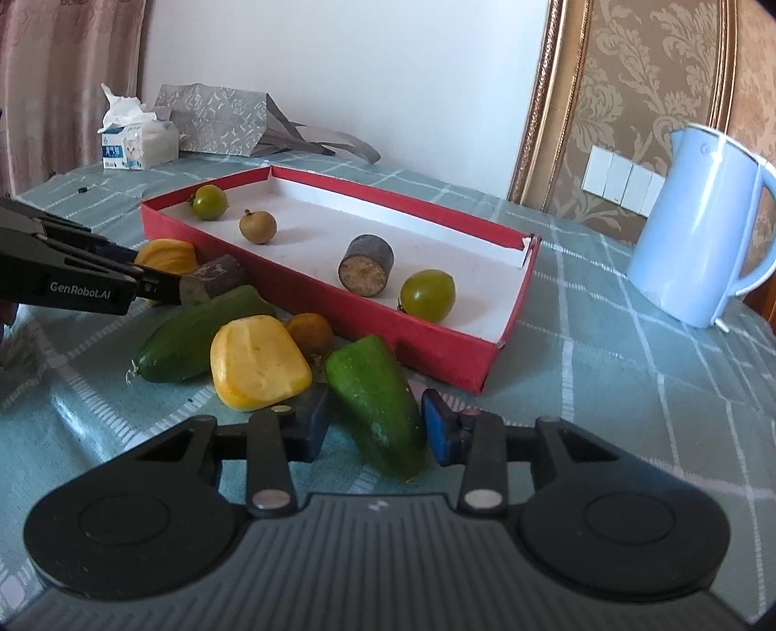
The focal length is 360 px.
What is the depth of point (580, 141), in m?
0.534
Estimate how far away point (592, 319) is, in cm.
28.2
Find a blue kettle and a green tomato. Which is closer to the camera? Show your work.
Blue kettle: at (685, 266), depth ≈ 30.4 cm
Green tomato: at (427, 296), depth ≈ 21.6 cm
Compare the depths: 21.6 < 30.4
Closer: green tomato
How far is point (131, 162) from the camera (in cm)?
47.6
